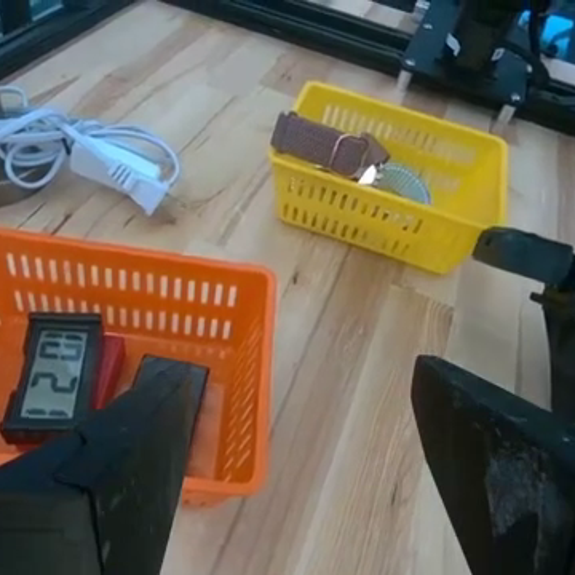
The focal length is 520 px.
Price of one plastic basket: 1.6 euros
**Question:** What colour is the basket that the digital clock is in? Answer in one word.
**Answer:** Orange

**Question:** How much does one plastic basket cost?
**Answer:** One plastic basket costs 1.6 euros.

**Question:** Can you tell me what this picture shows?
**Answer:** Two plastic baskets holding small items sit on a wooden surface, with a white cable nearby and dark gripper fingers at the edge of the view.

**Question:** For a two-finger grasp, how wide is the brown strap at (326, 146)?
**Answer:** about 0.024 m

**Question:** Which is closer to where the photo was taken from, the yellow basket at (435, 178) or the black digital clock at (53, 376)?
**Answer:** the black digital clock

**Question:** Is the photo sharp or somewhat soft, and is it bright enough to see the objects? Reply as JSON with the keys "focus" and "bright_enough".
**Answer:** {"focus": "somewhat soft", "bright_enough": true}

